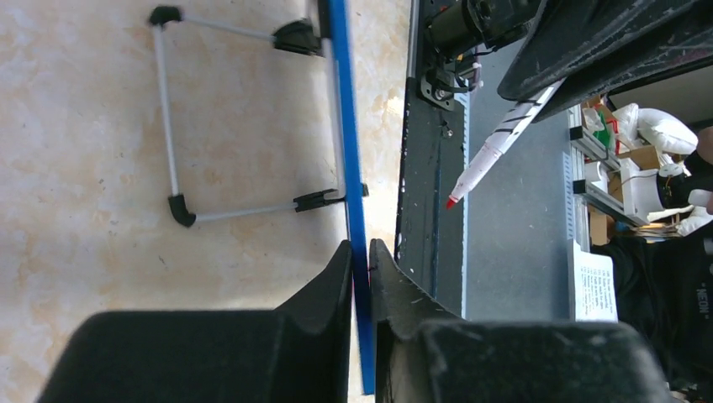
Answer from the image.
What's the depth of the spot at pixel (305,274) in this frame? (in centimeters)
Looks like 32.9 cm.
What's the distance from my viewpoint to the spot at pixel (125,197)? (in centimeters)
Close to 24.5 cm.
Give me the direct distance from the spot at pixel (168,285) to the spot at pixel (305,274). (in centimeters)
It's about 11.3 cm.
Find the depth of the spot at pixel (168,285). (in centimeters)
Roughly 25.5 cm.
